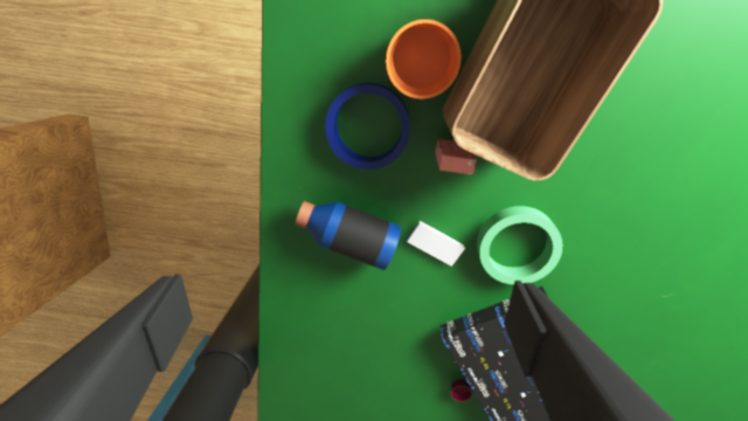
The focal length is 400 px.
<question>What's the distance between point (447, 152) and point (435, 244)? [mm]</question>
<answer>143</answer>
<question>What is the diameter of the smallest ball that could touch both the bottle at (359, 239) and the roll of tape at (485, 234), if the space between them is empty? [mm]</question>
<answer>100</answer>
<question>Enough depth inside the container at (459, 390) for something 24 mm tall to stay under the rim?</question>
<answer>no</answer>
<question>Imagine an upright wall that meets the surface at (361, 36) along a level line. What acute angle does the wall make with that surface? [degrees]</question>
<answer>90</answer>
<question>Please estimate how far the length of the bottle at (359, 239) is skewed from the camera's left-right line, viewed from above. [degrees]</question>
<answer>21</answer>
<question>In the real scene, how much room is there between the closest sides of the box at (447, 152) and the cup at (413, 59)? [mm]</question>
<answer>55</answer>
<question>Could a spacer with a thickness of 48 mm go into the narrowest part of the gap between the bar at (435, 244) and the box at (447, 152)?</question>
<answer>yes</answer>
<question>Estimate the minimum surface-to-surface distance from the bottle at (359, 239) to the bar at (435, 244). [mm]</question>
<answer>18</answer>
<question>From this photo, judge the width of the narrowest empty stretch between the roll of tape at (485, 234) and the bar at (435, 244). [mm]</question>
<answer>17</answer>
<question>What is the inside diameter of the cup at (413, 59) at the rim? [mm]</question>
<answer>65</answer>
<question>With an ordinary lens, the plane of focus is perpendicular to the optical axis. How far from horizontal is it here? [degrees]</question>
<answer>23</answer>
